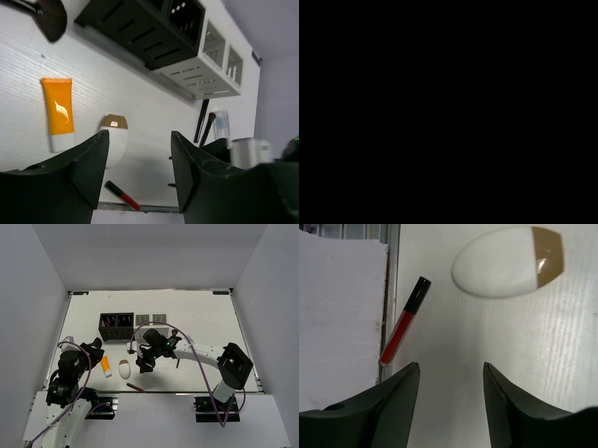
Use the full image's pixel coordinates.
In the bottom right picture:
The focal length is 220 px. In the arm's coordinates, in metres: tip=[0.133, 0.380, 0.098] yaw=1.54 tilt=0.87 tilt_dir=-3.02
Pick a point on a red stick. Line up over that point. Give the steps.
Red stick: at (404, 327)
Going straight down, the gripper lands at: (467, 356)
Error right in the image ≈ -0.065 m
Error up in the image ≈ 0.029 m
Image right, in the arm's axes = (cos(yaw), sin(yaw)) = (cos(1.54), sin(1.54)) = (0.031, 1.000)
Image up, in the arm's axes = (-sin(yaw), cos(yaw)) = (-1.000, 0.031)
Move = error right × image right + error up × image up = -0.065 × (0.031, 1.000) + 0.029 × (-1.000, 0.031) = (-0.031, -0.064) m
Target = tip + move = (0.133, 0.380) + (-0.031, -0.064) = (0.102, 0.316) m
Distance to move = √((-0.031)² + (-0.064)²) = 0.071 m
Lined up before the move (within 0.02 m)? 0.071 ≥ 0.02, so no
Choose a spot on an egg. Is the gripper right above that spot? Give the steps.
Egg: at (508, 260)
Going straight down, the gripper lands at: (467, 356)
Error right in the image ≈ 0.039 m
Error up in the image ≈ 0.087 m
Image right, in the arm's axes = (cos(yaw), sin(yaw)) = (cos(1.54), sin(1.54)) = (0.031, 1.000)
Image up, in the arm's axes = (-sin(yaw), cos(yaw)) = (-1.000, 0.031)
Move = error right × image right + error up × image up = 0.039 × (0.031, 1.000) + 0.087 × (-1.000, 0.031) = (-0.086, 0.042) m
Target = tip + move = (0.133, 0.380) + (-0.086, 0.042) = (0.047, 0.422) m
Distance to move = √((-0.086)² + 0.042²) = 0.096 m
Lined up (within 0.02 m)? 0.096 ≥ 0.02, so no
